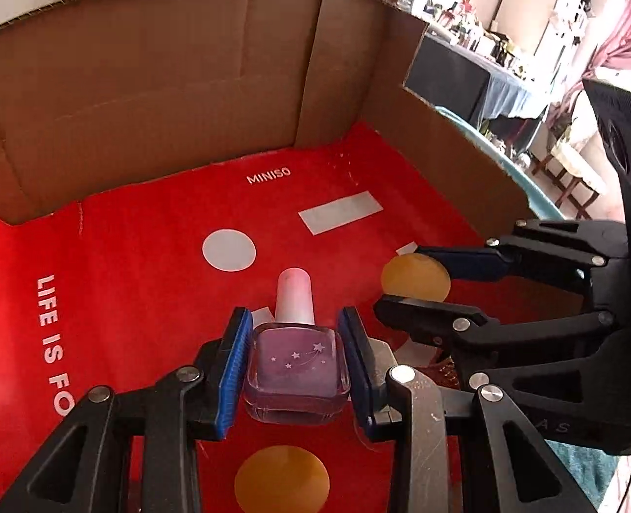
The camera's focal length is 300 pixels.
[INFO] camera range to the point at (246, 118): 19 cm
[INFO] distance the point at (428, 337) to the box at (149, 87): 20 cm
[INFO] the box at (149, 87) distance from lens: 14 cm
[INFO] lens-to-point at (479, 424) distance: 6 cm
